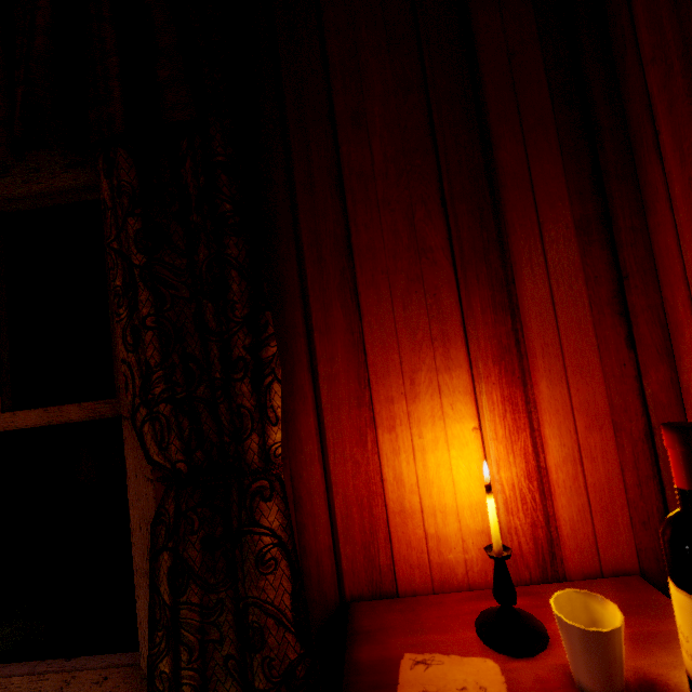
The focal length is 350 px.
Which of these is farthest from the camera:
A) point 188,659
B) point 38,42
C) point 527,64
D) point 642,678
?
point 527,64

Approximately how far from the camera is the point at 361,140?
3.53 feet

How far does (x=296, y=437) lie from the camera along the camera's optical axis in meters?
1.02

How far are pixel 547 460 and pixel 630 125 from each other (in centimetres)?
101

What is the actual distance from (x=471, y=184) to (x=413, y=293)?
377 millimetres

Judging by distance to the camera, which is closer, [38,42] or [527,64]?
[38,42]

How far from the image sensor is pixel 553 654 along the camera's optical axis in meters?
0.72

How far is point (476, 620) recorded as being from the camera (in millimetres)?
831

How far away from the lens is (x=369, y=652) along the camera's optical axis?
783mm

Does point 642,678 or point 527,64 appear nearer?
point 642,678

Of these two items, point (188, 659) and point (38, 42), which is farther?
point (38, 42)

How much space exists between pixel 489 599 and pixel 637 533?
452 mm

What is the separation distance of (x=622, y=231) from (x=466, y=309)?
50cm

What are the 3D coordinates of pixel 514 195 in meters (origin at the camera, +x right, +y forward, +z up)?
(0.50, 1.04, 0.45)

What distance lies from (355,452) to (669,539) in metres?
0.67

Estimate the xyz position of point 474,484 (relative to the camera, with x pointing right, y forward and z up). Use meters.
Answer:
(0.36, 0.98, -0.39)

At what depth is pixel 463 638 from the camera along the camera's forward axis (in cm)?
79

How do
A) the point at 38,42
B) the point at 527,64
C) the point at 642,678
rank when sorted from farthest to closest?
the point at 527,64, the point at 38,42, the point at 642,678

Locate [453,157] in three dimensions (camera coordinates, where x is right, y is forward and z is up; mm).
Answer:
(328, 1054, 575)

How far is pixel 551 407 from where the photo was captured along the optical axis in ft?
3.23

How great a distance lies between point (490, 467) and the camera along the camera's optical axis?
0.98m

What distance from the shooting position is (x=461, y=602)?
2.97 feet

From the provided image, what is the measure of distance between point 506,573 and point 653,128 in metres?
1.22
